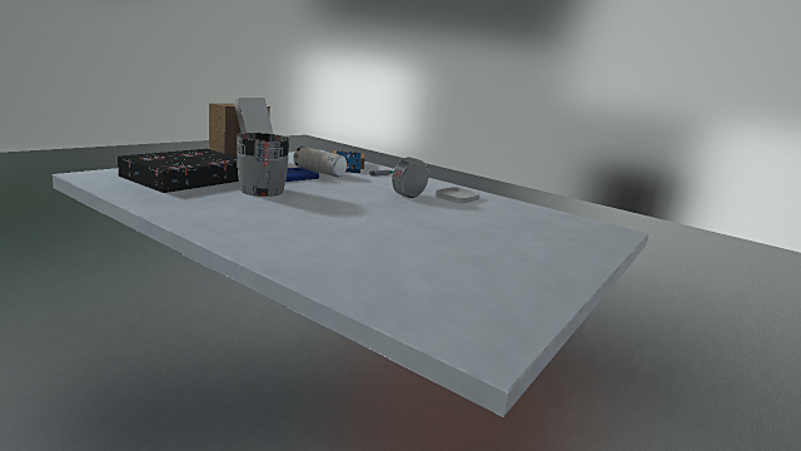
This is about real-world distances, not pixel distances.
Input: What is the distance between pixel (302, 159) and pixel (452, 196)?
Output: 38.9 cm
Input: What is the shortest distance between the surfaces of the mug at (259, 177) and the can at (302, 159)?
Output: 16.8 cm
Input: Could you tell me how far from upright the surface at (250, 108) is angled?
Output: 23 deg
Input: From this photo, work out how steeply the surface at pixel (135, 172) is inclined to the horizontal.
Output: 90 deg
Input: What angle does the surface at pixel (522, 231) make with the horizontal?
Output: 0 deg
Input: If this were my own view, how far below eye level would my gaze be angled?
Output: 18 deg
